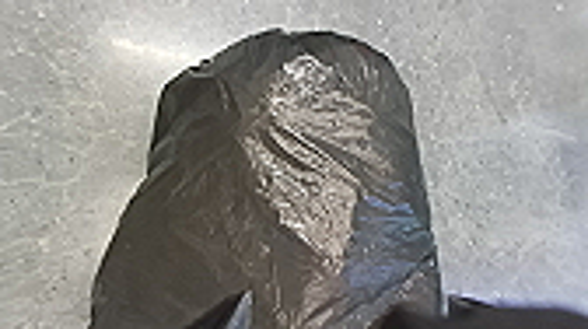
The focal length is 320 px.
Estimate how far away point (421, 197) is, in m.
0.268
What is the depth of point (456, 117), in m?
0.627
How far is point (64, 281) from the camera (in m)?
0.334
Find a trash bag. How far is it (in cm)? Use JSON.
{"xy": [274, 218], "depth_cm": 20.1}
